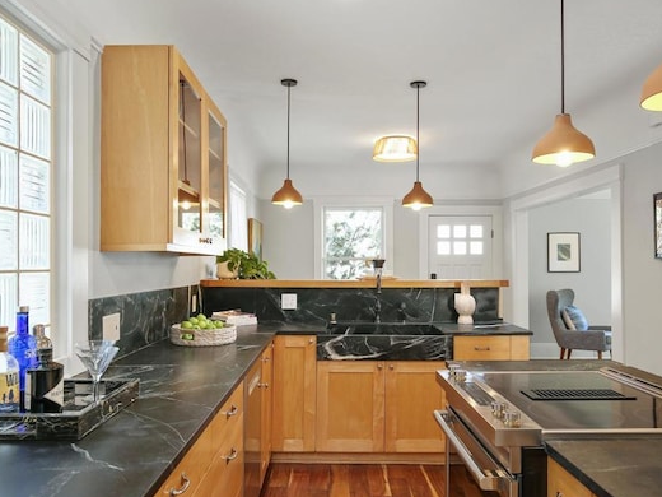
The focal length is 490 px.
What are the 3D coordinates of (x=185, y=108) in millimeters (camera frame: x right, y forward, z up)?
(-649, 2226, 620)

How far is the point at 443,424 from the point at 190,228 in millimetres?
1390

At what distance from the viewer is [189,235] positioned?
2.23m

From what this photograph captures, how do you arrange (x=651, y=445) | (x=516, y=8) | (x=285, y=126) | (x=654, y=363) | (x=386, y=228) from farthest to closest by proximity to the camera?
(x=386, y=228) > (x=285, y=126) > (x=654, y=363) > (x=516, y=8) > (x=651, y=445)

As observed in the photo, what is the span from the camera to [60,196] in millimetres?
1818

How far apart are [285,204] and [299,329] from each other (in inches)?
50.8

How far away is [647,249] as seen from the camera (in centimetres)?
350

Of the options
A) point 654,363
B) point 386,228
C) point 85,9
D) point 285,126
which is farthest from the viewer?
point 386,228

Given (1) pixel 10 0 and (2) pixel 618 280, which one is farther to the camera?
(2) pixel 618 280

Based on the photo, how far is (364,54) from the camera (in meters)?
3.05

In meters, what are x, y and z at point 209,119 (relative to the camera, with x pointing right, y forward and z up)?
(-0.64, 2.63, 0.68)

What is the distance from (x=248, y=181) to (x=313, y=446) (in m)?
3.08

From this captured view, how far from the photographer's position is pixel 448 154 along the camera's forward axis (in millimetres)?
5816

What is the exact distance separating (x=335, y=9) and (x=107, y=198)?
4.80 ft

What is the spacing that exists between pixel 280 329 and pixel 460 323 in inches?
49.0

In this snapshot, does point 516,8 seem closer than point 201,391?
No

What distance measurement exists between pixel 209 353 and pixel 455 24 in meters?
2.15

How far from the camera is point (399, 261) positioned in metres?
6.36

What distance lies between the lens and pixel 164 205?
1.99 m

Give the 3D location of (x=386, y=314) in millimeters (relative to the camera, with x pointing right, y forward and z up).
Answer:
(404, 3571, -479)

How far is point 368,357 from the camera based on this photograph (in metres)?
3.06

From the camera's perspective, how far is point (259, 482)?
250 cm

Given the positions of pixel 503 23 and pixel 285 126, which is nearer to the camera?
pixel 503 23
